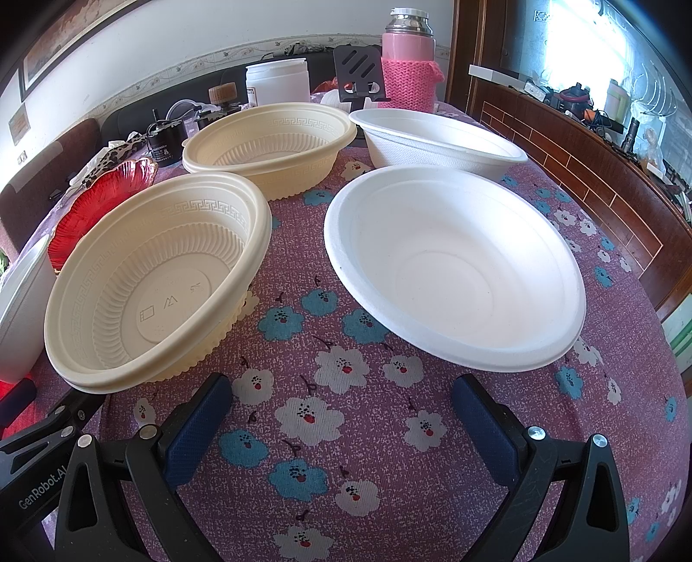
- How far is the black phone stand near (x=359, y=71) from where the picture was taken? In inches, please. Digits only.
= 8.9
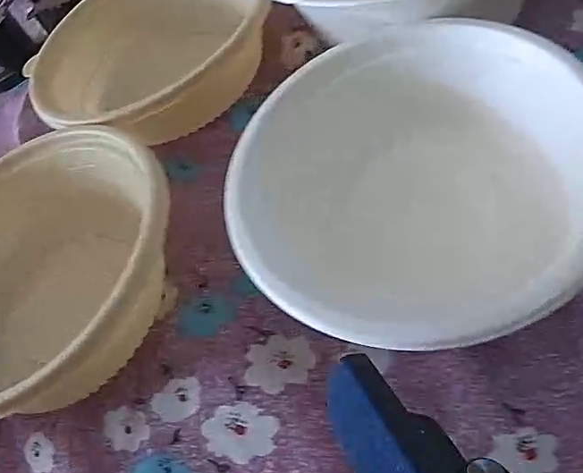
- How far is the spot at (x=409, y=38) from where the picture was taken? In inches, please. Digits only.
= 7.9
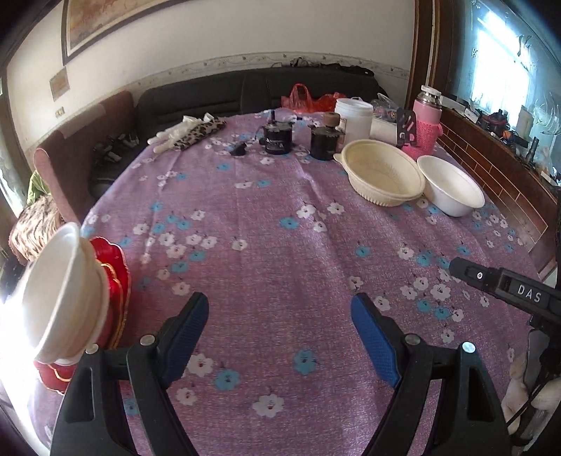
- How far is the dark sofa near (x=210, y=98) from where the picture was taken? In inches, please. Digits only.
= 46.8
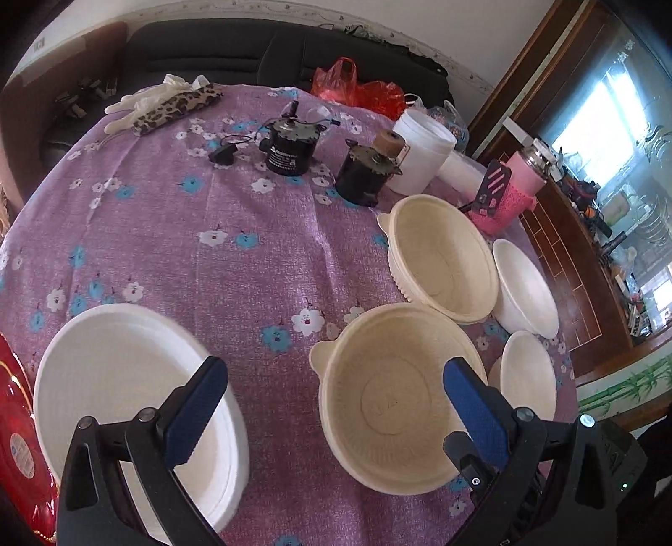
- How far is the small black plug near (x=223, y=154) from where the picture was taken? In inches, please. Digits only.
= 10.3
